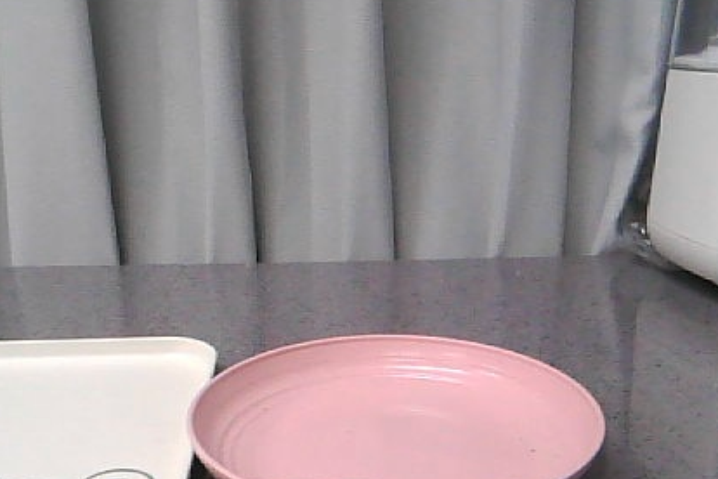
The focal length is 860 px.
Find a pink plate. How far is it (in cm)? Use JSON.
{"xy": [469, 436], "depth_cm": 43.7}
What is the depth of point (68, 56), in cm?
73.0
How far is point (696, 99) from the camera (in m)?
0.640
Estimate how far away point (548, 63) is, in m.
0.745
